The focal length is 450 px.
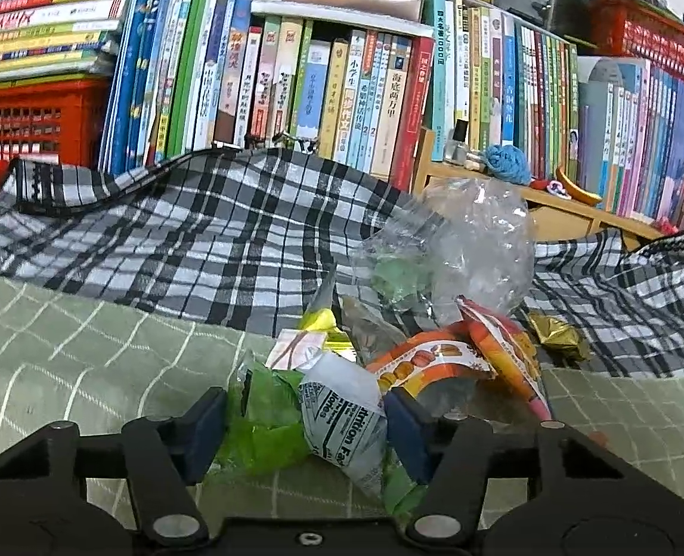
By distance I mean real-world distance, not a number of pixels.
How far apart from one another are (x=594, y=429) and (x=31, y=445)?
0.27m

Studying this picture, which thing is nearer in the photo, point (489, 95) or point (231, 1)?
point (231, 1)

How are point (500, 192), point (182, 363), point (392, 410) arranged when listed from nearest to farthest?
point (392, 410)
point (182, 363)
point (500, 192)

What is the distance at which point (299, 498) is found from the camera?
6.27 inches

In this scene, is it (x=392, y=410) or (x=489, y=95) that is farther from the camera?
(x=489, y=95)

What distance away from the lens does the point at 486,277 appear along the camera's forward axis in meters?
0.27

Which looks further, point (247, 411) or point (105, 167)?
point (105, 167)

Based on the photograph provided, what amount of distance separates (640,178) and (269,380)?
2.016 ft

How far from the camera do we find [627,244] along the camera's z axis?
524mm

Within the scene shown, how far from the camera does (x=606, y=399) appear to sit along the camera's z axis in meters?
0.26

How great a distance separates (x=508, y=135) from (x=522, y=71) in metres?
0.09

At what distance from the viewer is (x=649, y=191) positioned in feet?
1.75

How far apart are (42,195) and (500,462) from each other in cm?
43.0

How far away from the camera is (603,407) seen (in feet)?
0.82

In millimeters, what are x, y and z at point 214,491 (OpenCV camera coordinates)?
(-48, 82, 152)

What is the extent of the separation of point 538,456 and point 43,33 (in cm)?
55.0

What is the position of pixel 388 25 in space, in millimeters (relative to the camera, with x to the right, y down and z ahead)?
(54, -272, 427)

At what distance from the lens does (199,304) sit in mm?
280

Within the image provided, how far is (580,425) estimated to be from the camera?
227 mm

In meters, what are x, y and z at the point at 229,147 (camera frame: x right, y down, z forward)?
(-0.121, -0.143, 0.461)

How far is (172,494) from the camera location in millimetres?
65

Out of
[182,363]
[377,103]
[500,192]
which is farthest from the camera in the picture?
[377,103]

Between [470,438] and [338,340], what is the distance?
15.8cm
